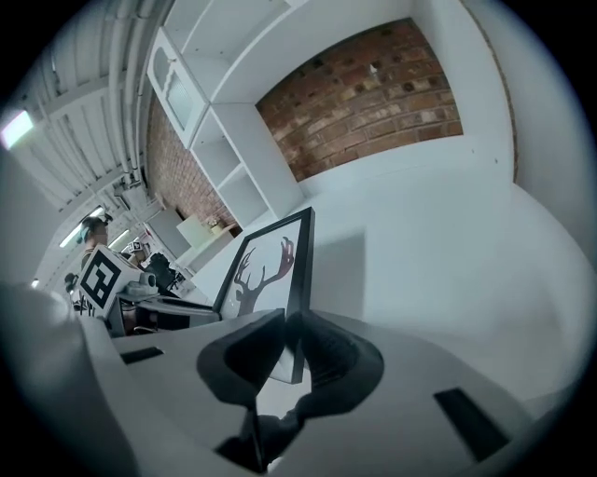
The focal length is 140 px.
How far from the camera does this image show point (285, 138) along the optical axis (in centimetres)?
60.4

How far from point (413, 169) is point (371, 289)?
1.543ft

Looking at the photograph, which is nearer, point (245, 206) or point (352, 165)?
point (352, 165)

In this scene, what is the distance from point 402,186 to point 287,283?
383 mm

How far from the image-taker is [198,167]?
104.0 centimetres

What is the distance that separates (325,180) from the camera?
577mm

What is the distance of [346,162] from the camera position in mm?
559

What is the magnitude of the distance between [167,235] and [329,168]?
8.314ft

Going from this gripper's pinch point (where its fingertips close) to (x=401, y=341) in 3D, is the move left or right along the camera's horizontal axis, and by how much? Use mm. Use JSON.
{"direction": "right", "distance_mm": 104}

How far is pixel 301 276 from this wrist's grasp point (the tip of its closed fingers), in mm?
33

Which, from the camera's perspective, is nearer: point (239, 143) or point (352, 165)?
point (239, 143)

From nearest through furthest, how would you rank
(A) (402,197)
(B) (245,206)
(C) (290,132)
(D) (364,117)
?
1. (A) (402,197)
2. (D) (364,117)
3. (C) (290,132)
4. (B) (245,206)

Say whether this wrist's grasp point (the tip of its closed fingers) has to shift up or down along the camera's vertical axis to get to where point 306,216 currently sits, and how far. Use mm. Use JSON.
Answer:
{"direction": "up", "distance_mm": 84}

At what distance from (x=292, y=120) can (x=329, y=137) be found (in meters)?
0.19

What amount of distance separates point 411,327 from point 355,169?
1.778ft

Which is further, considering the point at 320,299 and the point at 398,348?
the point at 320,299

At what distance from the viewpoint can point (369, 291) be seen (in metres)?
0.15

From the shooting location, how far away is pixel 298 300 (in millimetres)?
119

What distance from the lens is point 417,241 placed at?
167mm

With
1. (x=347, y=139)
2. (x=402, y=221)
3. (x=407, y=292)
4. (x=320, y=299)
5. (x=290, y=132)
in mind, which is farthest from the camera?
(x=290, y=132)

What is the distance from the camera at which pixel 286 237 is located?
169 millimetres

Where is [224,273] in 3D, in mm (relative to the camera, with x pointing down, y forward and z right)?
(101, 400, -219)

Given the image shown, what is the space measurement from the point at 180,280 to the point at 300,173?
12.336ft

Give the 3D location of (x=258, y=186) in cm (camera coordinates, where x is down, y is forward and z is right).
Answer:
(-19.2, 47.4, -13.1)

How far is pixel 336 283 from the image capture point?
0.620 ft

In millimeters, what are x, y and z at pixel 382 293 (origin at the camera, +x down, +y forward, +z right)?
(61, 143, 101)

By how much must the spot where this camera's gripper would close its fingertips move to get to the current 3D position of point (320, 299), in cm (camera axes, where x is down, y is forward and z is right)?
(2.7, 7.4, 4.0)
